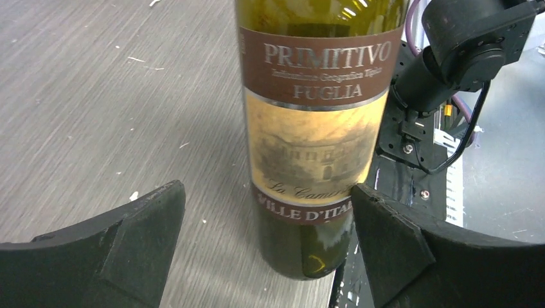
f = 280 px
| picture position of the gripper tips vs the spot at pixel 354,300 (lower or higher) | higher |
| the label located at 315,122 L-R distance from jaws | 2.1 cm right |
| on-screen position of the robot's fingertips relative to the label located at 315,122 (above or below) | below |
